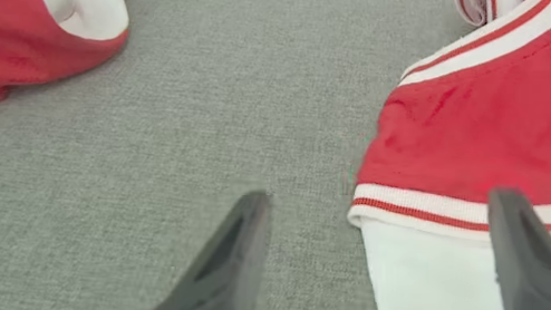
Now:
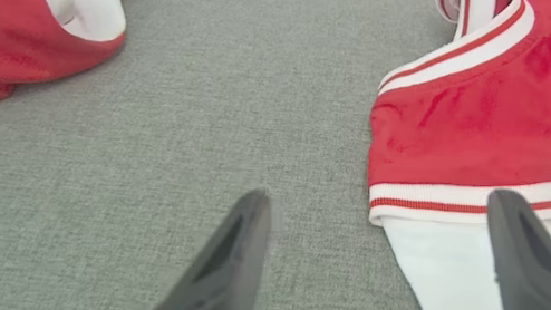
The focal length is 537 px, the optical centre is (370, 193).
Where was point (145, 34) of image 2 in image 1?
[149, 31]
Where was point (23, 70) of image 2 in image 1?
[18, 72]
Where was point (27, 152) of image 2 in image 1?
[21, 160]
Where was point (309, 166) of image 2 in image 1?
[322, 179]
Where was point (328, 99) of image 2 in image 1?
[342, 104]
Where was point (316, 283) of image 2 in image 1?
out of view
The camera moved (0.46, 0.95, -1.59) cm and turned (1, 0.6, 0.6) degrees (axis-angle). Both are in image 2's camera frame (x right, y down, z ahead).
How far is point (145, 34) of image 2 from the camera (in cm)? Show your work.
Match in image 1: (149, 31)
Lens distortion: small
Without the rotation = (149, 31) rotated by (-1, -0.6, -0.6) degrees = (142, 43)
Parallax in y = 43 - 34 = 9 px, too small to triangulate
Estimated depth ≈ 30.1 cm
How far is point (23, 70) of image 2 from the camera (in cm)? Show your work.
Match in image 1: (18, 72)
Lens distortion: too large to triangulate
Estimated depth ≈ 23.9 cm
